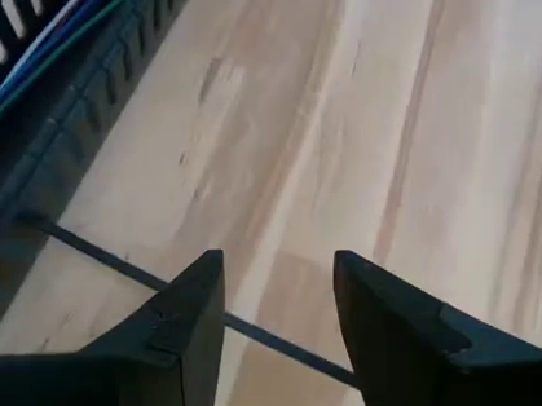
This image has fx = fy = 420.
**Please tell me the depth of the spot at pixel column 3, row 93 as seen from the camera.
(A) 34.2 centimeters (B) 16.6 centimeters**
(B)

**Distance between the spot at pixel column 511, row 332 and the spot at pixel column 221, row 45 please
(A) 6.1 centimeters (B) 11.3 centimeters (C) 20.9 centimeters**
(C)

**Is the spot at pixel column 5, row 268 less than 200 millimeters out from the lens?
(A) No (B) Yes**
(B)

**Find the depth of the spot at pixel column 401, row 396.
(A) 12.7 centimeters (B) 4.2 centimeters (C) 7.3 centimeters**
(C)

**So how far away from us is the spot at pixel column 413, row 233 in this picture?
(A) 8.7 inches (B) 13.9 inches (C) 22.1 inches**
(A)

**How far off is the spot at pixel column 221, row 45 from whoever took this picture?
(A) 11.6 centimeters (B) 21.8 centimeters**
(B)

